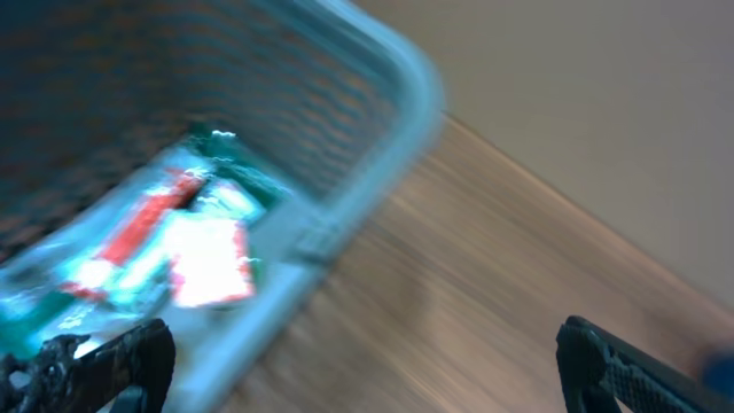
Prompt: From this vantage point, how far off is the spot at (376, 392) in centimetres? No need to be exact.
Response: 42 centimeters

Prompt: What's the z-distance of the spot at (582, 282) from the camera in centimetres? No need to be exact.
Response: 53 centimeters

Prompt: How far does the spot at (126, 269) lie from the point of view of this shot in centimetres? No need to be exact.
Response: 36 centimeters

Prompt: 100 centimeters — is the spot at (240, 179) closer than that to the camera? (yes/no)
Response: yes

Prompt: Is the spot at (201, 322) or the spot at (389, 110) the nearer one?
Response: the spot at (389, 110)

